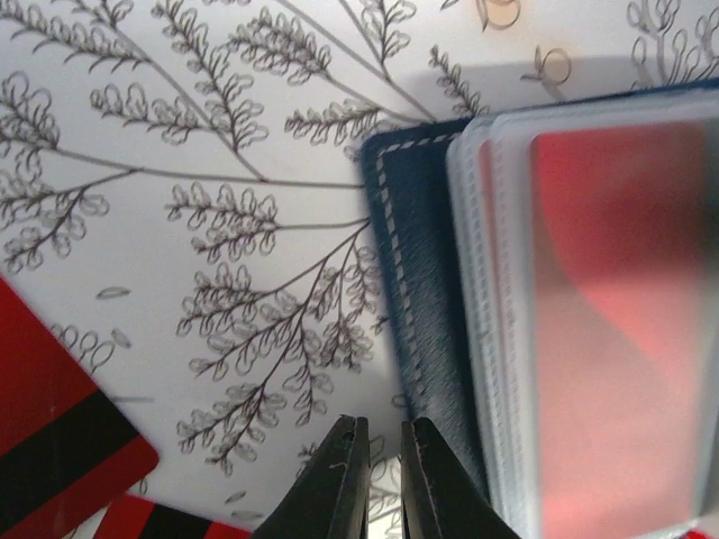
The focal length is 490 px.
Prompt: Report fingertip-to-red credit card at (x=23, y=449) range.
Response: about 6.3 centimeters

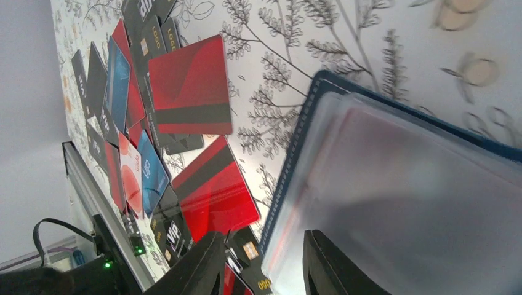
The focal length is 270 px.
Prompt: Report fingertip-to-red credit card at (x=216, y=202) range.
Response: about 8.3 centimeters

